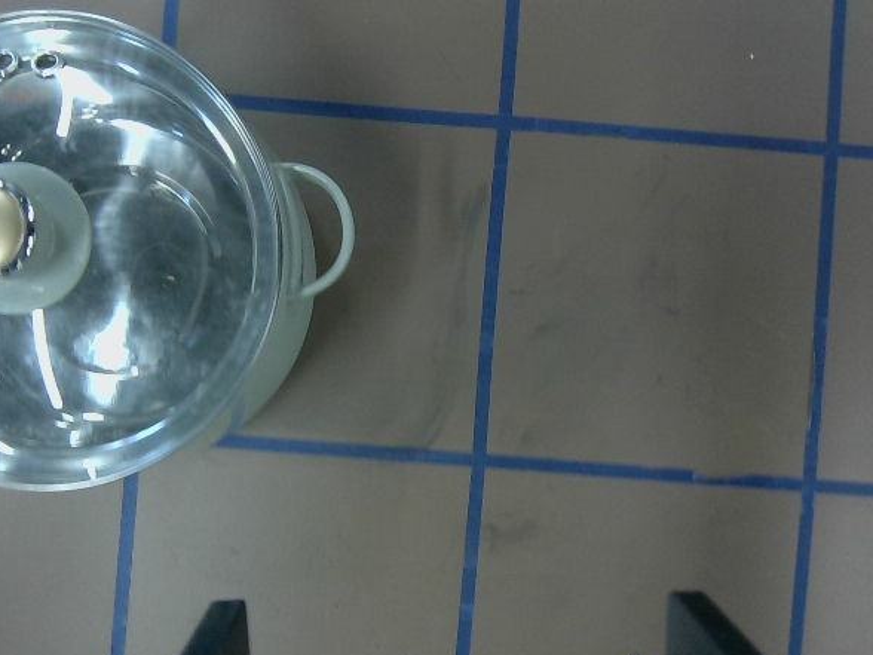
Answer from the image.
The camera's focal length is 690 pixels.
Prompt: Looking down from my wrist, is the lid off to my left?
A: No B: Yes
Response: B: Yes

Prompt: How far must you still advance to be level with the lid?
A: 10.3 in B: 2.3 in C: 4.9 in D: 1.1 in
Response: A: 10.3 in

Prompt: Looking at the wrist feed, should the fingers be moved up or down to point at the lid?
A: down B: up
Response: B: up

